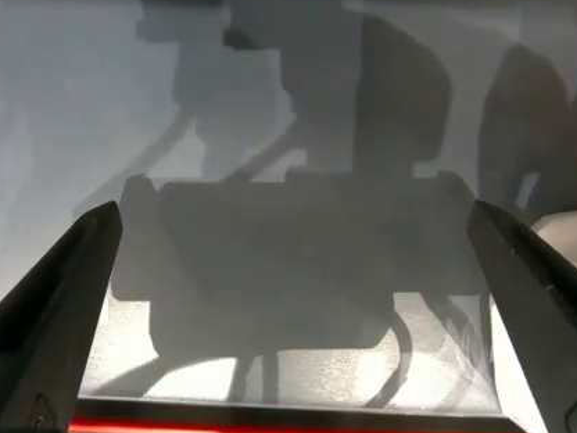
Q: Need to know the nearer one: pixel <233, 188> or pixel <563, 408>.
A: Pixel <563, 408>.
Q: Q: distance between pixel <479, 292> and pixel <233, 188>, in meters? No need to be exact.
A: 0.08 m.
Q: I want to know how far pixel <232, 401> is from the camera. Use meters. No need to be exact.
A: 0.14 m.
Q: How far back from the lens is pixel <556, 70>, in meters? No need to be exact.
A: 0.14 m.
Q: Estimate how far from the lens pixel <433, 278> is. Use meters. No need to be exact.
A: 0.14 m.
